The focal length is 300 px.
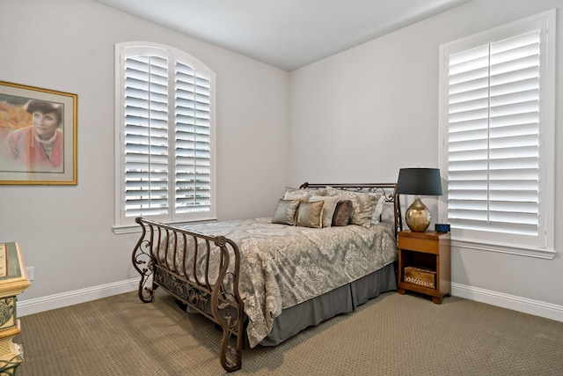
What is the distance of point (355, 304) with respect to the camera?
284cm

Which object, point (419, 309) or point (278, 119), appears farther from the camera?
point (278, 119)

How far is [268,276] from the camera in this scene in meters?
2.03

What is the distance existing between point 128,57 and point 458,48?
3.48 m

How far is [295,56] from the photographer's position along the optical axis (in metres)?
4.41

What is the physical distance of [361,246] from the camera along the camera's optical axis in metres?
2.96

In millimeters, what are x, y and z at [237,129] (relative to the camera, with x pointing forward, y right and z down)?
(4309, -632, -826)

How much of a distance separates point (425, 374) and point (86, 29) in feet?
13.4

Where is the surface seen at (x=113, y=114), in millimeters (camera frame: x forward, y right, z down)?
(3191, -1776, -779)

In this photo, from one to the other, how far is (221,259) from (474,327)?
215cm

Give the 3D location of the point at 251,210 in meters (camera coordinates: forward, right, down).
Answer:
(4.50, -0.45, 0.33)

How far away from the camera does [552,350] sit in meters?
2.10

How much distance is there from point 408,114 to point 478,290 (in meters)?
2.00

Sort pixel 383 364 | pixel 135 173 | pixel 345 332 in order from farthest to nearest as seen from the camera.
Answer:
pixel 135 173 → pixel 345 332 → pixel 383 364

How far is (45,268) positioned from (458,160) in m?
4.16

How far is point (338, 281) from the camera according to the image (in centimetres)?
264

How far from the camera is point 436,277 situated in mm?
2939

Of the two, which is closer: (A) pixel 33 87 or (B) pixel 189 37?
(A) pixel 33 87

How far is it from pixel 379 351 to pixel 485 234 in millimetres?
1711

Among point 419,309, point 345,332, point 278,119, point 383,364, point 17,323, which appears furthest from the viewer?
point 278,119

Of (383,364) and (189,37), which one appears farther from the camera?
(189,37)

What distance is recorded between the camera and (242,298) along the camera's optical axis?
199 centimetres

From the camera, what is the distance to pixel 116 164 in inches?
126
